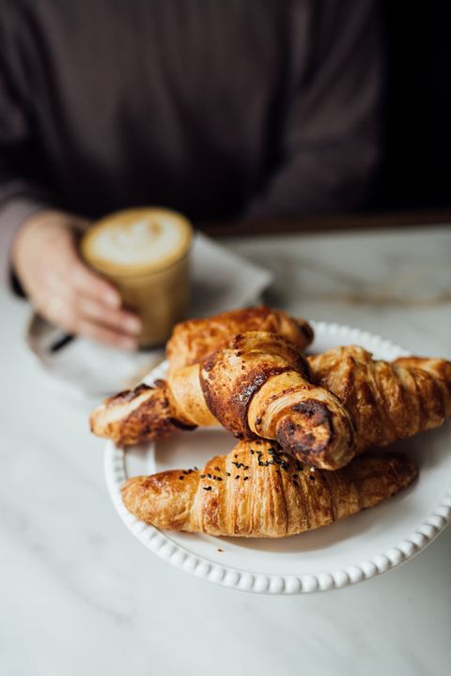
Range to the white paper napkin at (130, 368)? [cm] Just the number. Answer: 71.3
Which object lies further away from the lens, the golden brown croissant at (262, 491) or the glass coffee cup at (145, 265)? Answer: glass coffee cup
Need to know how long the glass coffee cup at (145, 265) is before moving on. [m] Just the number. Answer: 0.097
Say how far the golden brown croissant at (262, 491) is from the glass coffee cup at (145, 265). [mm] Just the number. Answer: 248
